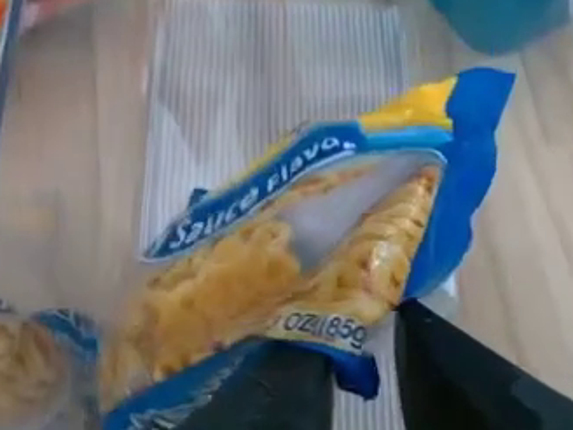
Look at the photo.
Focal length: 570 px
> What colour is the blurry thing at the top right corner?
It's a teal blue.
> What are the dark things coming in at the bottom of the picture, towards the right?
My gripper's fingers
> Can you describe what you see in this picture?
I see a shiny packet of instant noodles up close, above a pale wooden-looking surface with a ribbed, striped item lying on it.
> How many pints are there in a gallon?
There are eight pints in a gallon.
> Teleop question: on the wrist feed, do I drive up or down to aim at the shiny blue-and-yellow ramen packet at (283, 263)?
up
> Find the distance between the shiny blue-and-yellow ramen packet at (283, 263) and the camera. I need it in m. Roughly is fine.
roughly 0.10 meters
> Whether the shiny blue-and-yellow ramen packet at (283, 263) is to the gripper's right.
no
